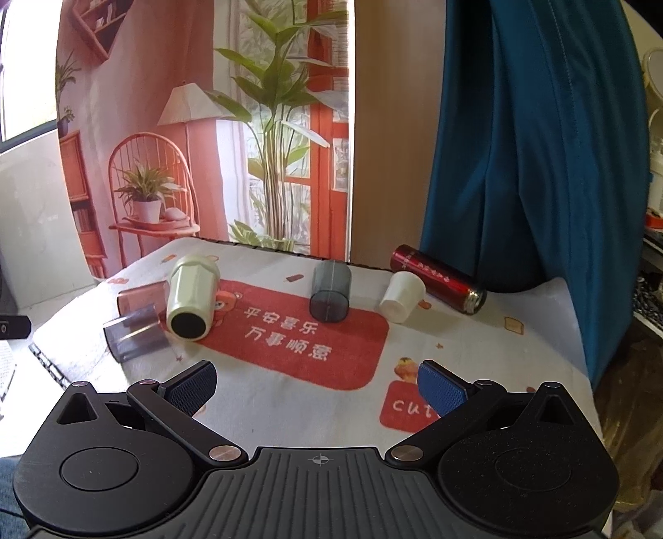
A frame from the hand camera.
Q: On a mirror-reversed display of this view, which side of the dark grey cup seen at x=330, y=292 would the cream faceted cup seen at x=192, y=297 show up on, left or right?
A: right
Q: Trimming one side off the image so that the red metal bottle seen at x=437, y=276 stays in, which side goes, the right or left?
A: left
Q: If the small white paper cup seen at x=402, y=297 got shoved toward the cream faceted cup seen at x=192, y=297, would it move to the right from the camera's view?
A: no
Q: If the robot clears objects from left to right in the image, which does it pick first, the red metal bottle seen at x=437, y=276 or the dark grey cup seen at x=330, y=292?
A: the dark grey cup
